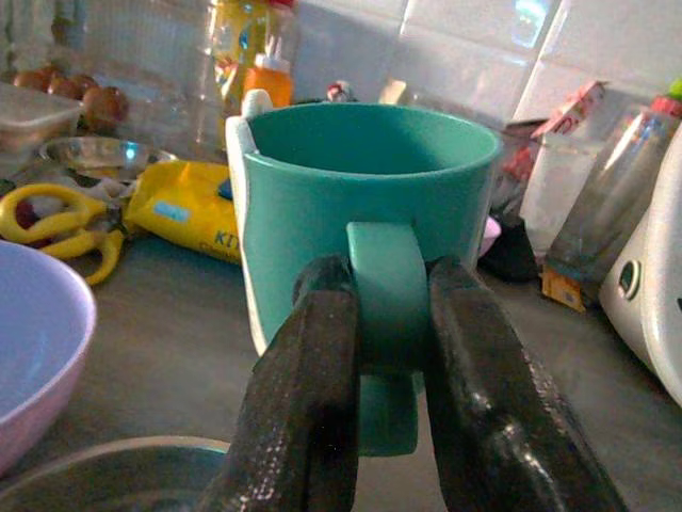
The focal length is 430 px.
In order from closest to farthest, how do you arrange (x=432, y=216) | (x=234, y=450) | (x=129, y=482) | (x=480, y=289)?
(x=234, y=450)
(x=480, y=289)
(x=432, y=216)
(x=129, y=482)

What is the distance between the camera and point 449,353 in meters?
0.065

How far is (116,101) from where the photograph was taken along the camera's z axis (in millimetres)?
606

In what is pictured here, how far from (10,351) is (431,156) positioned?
19.4 cm

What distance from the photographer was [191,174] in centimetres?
34.8

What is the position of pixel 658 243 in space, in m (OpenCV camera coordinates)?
(0.249, -0.004, 0.337)

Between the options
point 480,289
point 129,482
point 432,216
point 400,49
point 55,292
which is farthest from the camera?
point 400,49

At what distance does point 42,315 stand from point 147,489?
9.0 centimetres

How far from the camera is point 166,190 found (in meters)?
0.332

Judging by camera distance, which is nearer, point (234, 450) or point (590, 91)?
point (234, 450)

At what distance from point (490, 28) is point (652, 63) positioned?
0.191m

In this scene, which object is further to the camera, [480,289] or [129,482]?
[129,482]

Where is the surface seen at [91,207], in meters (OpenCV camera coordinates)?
(-0.179, -0.030, 0.308)

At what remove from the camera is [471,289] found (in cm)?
7.7

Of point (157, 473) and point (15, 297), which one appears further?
point (15, 297)

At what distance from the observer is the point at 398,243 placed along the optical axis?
92mm

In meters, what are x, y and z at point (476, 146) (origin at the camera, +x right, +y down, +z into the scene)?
(0.046, -0.035, 0.147)

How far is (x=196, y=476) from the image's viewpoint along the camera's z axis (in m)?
0.163

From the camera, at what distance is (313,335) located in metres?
0.066

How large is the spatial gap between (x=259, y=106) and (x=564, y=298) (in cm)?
43.9

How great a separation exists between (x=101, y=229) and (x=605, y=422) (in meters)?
0.389

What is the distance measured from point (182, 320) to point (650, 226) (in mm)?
368

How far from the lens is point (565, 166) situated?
48.8 cm
